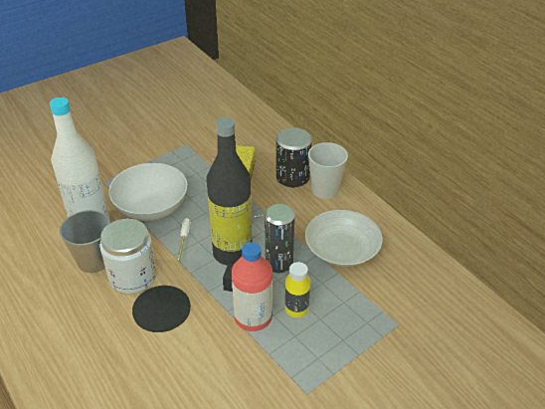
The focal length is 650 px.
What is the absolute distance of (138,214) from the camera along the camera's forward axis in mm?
1250

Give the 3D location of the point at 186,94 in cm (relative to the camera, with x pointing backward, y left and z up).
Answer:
(-165.5, 21.8, 28.0)

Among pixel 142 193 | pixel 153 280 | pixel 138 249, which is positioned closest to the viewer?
pixel 138 249

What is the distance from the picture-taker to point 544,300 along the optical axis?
1954 mm

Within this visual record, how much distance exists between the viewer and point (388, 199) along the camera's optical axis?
7.495 ft

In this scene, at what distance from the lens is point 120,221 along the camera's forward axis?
115.2cm

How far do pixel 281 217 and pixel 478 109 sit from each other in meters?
1.825

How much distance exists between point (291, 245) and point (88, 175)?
15.18 inches

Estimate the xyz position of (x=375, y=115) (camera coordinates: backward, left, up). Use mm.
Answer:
(-2659, -421, 362)

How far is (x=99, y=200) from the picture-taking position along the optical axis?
1220 mm

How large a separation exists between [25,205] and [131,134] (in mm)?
304

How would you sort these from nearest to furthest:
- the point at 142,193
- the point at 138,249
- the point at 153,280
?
the point at 138,249, the point at 153,280, the point at 142,193

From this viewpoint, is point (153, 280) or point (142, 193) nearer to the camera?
point (153, 280)

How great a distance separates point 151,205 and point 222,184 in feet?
0.977

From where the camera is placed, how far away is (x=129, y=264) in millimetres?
1119

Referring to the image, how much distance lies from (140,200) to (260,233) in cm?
26.5

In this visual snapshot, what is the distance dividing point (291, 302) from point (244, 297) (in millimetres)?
98

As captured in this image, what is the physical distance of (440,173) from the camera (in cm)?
239.0

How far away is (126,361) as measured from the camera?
1.070 metres

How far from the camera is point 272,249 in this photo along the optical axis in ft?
3.828

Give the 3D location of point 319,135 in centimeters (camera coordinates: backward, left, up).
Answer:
(-255.7, -18.6, 27.0)
